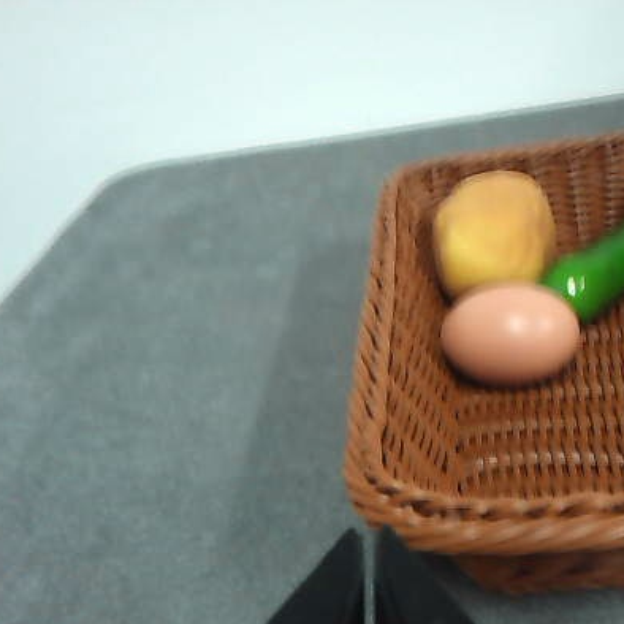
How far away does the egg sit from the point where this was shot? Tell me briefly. From the lens, the egg is about 301 millimetres away.
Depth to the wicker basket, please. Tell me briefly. Along the camera's viewing axis, the wicker basket is 275 millimetres out.
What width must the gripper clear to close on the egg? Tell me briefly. To fit around the egg, the fingers should spread 59 millimetres.
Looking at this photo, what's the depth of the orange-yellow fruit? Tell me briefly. The estimated depth of the orange-yellow fruit from the camera is 342 millimetres.
